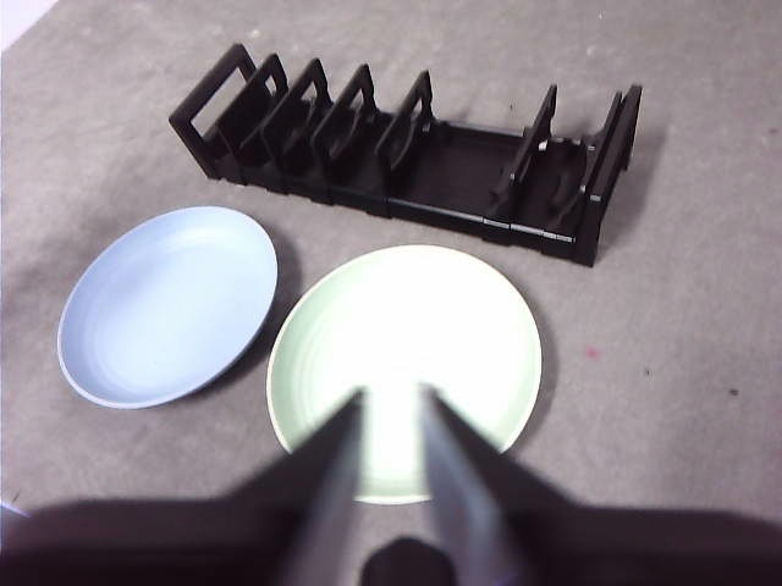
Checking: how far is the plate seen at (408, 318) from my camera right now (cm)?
44 cm
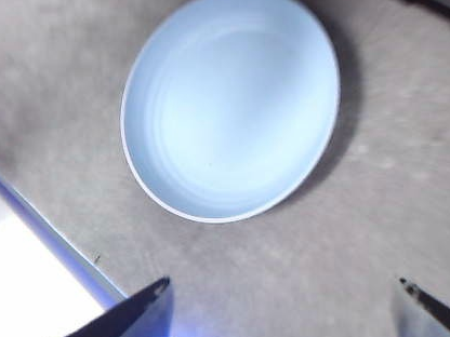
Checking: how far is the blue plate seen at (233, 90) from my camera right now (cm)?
42 cm
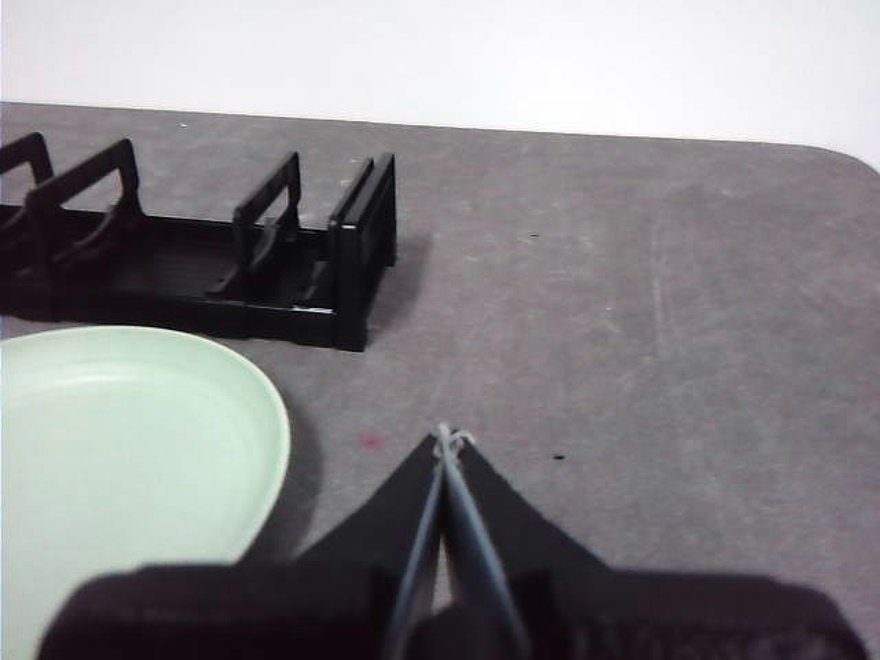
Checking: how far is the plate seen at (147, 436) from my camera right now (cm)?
29 cm
